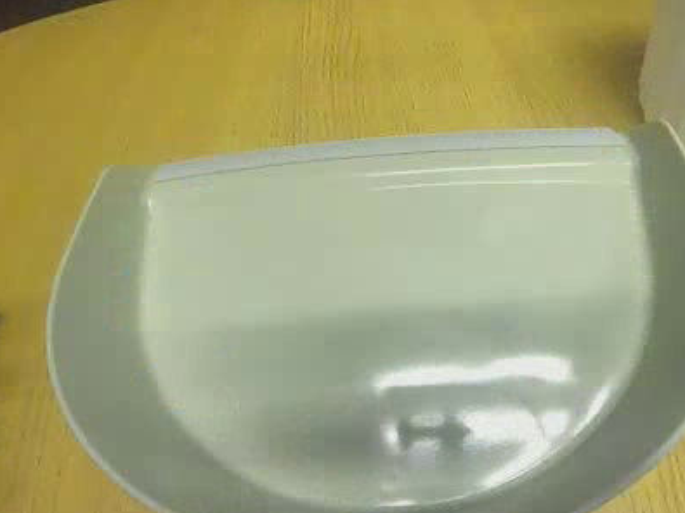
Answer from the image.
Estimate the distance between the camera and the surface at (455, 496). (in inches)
5.2 inches
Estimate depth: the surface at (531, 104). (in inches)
11.4 inches
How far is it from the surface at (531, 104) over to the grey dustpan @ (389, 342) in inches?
7.8 inches
